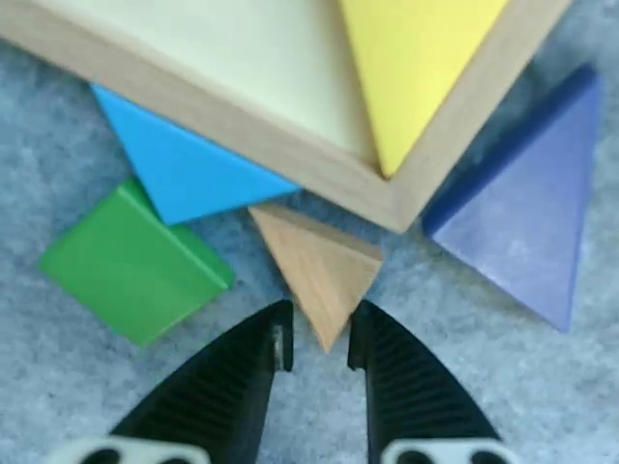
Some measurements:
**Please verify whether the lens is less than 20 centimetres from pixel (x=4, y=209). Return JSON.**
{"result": true}

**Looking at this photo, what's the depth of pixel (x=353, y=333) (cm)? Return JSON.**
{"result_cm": 11.9}

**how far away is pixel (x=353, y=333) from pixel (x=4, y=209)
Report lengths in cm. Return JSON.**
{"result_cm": 9.5}

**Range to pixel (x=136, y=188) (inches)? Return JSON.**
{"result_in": 4.1}

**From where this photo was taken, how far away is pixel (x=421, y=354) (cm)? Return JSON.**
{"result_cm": 10.2}

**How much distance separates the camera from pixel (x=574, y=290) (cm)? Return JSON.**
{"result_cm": 11.6}

